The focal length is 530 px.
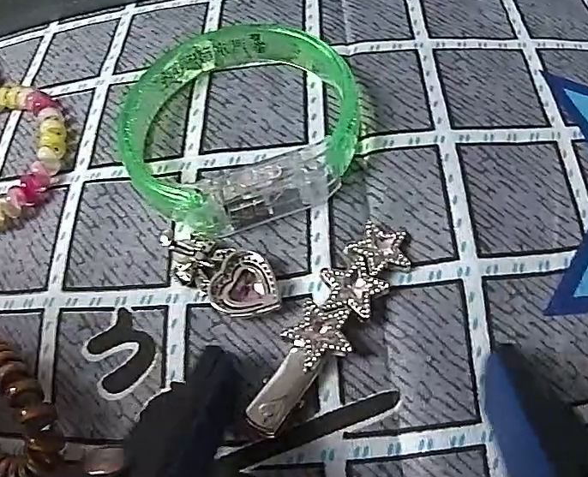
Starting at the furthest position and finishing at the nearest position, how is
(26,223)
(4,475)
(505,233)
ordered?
1. (26,223)
2. (505,233)
3. (4,475)

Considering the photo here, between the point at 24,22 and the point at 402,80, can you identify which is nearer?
the point at 402,80

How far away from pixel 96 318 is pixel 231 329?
4.0 centimetres

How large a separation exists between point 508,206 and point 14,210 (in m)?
0.154

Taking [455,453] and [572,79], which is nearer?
[455,453]

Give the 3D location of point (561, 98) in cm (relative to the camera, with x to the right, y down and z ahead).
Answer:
(9.0, -4.8, 15.9)

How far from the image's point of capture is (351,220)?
0.146 meters

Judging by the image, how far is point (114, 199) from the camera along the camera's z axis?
0.521 feet

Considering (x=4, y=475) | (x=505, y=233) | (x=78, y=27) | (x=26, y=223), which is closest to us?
(x=4, y=475)

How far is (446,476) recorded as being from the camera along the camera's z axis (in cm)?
11.1

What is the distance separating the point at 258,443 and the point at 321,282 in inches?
1.76

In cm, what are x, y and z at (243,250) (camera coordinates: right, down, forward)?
(-1.4, 0.3, 14.0)

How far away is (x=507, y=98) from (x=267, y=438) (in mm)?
129

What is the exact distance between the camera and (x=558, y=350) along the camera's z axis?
12.2 cm

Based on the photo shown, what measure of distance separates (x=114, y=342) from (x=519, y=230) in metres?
0.116

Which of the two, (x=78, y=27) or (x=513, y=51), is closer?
(x=513, y=51)

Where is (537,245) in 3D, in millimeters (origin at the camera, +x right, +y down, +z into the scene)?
(67, 2, 136)

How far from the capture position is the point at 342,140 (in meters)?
0.143

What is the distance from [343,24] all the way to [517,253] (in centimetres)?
10.7

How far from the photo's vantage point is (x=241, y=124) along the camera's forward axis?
0.167 meters

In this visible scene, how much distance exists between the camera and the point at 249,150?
162mm

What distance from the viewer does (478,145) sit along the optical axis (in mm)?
153

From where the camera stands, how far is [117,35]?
0.199 m
